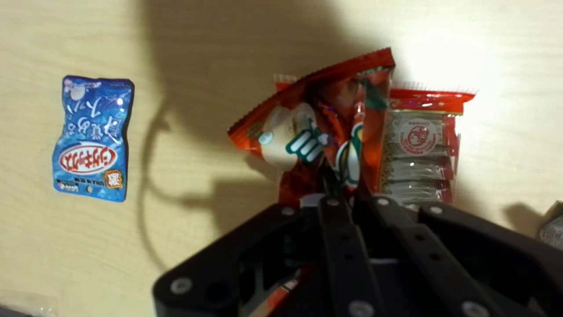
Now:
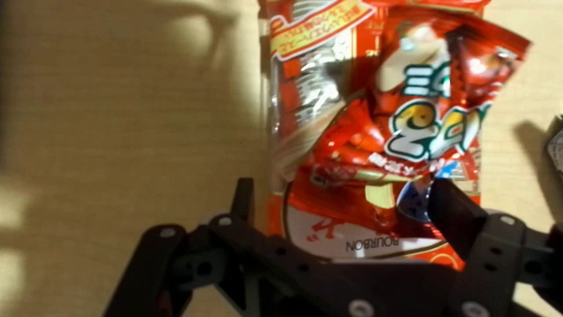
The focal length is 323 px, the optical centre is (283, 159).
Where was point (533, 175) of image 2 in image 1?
hidden
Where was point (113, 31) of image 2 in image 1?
[186, 121]
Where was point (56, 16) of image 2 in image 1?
[157, 112]
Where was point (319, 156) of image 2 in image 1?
moved
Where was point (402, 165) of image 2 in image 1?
moved
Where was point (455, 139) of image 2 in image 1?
moved
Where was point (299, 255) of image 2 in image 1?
on the gripper
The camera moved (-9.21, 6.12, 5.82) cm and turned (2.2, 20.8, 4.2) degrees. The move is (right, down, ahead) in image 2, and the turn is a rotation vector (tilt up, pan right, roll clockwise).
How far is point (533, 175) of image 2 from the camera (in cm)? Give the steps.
In image 1: hidden, so can't triangulate
Depth by eye ≈ 23.4 cm
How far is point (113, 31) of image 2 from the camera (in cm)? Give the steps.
In image 1: (186, 121)
Lens distortion: small
Corrected for the turn = (186, 121) rotated by (-2.2, -20.8, -4.2) degrees = (33, 141)
Disparity in y = 141 − 31 = 110 px
Pixels from centre = 141 − 159 = -18 px
Depth = (focal length × move down − pixels from centre × move ahead) / disparity = (323 × 6.12 − (-18) × 5.82) / 110 = (1976.76 − (-104.76)) / 110 = 2081.52 / 110 = 18.9 cm
